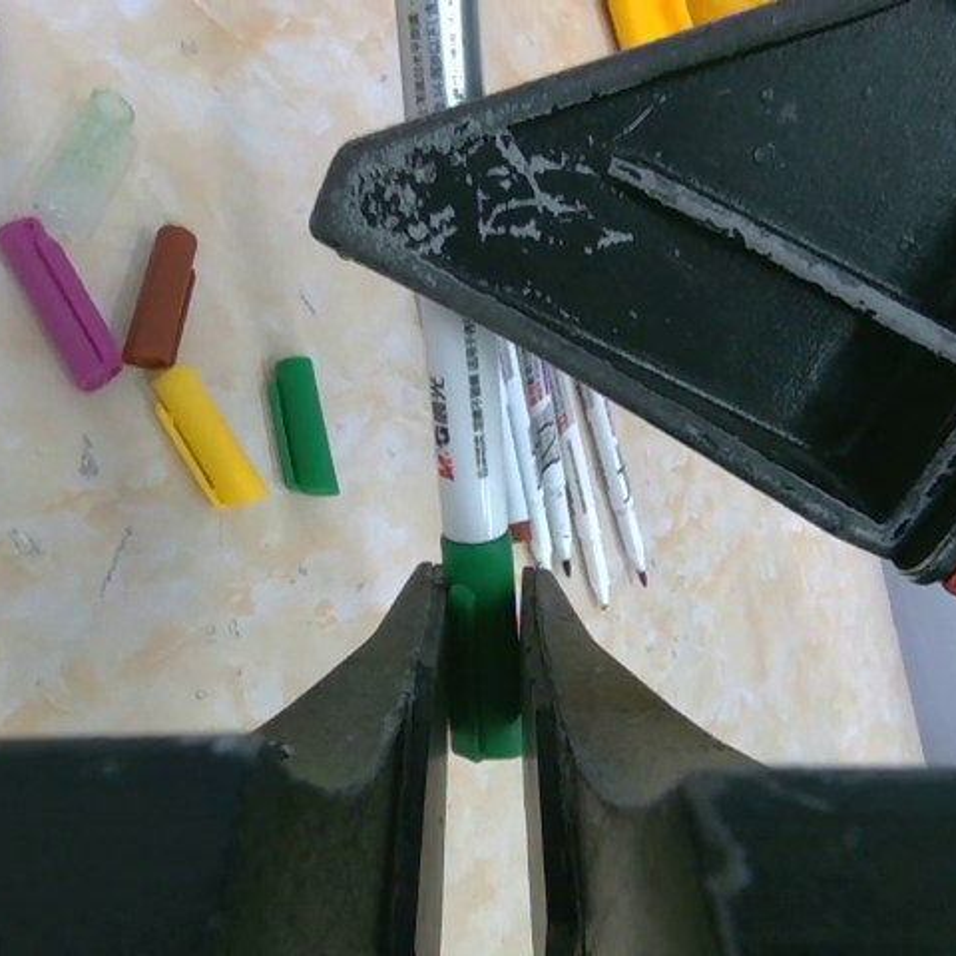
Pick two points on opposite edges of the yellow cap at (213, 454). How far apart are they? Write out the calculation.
True size ~ 3.9 cm
Edges: (163, 375), (244, 503)
Size in the image = sqrt((244 - 163)**2 + (503 - 375)**2) = 151 px
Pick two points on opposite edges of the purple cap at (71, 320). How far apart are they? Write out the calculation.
True size ~ 4.1 cm
Edges: (16, 222), (106, 382)
Size in the image = sqrt((106 - 16)**2 + (382 - 222)**2) = 184 px
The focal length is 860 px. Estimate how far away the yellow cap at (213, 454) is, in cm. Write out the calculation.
Depth = focal length * true size / size in the image = 860 * 3.9 / 151 = 22.2 cm
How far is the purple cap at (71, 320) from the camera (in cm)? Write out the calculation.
Depth = focal length * true size / size in the image = 860 * 4.1 / 184 = 19.2 cm
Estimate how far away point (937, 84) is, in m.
0.093
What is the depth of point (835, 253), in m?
0.100
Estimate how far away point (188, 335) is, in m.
0.238
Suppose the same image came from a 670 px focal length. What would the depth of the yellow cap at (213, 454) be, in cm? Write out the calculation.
Depth = focal length * true size / size in the image = 670 * 3.9 / 151 = 17.3 cm
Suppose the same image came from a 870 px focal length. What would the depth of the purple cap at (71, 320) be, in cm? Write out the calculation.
Depth = focal length * true size / size in the image = 870 * 4.1 / 184 = 19.4 cm
